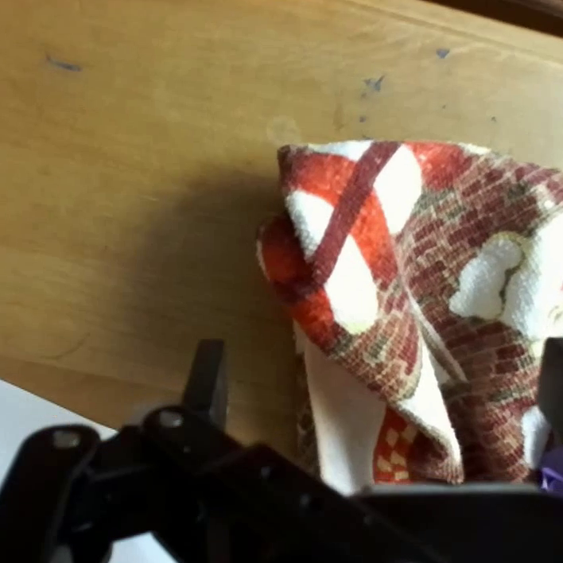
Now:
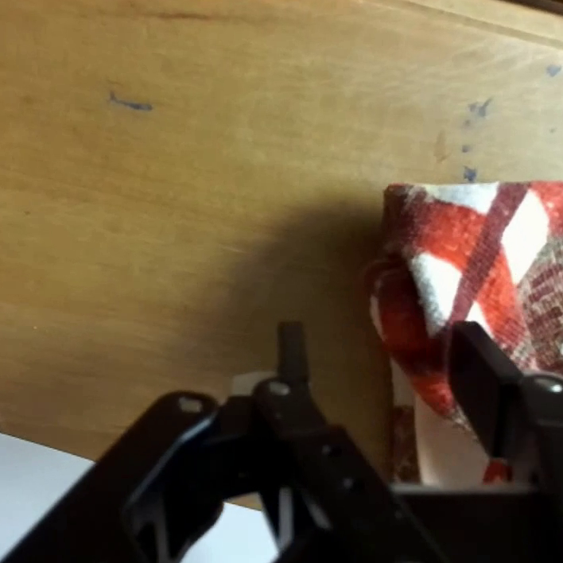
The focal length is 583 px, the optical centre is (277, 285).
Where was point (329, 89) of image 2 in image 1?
[237, 60]
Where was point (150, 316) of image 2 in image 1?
[73, 255]
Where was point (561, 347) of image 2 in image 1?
[449, 302]
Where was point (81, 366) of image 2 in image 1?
[10, 296]
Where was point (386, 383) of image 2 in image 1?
[288, 332]
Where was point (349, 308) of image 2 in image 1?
[255, 261]
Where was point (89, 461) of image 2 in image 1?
[12, 388]
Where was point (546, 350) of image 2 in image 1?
[436, 305]
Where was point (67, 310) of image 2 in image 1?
[0, 243]
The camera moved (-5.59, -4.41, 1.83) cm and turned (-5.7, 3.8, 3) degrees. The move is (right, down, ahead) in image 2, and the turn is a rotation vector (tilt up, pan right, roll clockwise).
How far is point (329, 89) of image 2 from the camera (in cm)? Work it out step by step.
Match in image 1: (237, 60)
Lens distortion: small
Without the rotation = (237, 60) rotated by (5.7, -3.8, -3) degrees = (181, -8)
Disparity in x = 181 - 329 = -148 px
Pixels from centre = 181 - 277 = -96 px
Depth = (focal length * move right - pixels from centre * move ahead) / disparity = (583 * (-5.59) - (-96) * 1.83) / (-148) = (-3258.97 - (-175.68)) / (-148) = -3083.29 / (-148) = 20.8 cm
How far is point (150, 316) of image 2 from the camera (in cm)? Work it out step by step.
Match in image 1: (73, 255)
Lens distortion: small
Without the rotation = (73, 255) rotated by (5.7, -3.8, -3) degrees = (23, 207)
Disparity in x = 23 - 150 = -127 px
Pixels from centre = 23 - 277 = -254 px
Depth = (focal length * move right - pixels from centre * move ahead) / disparity = (583 * (-5.59) - (-254) * 1.83) / (-127) = (-3258.97 - (-464.82)) / (-127) = -2794.15 / (-127) = 22.0 cm
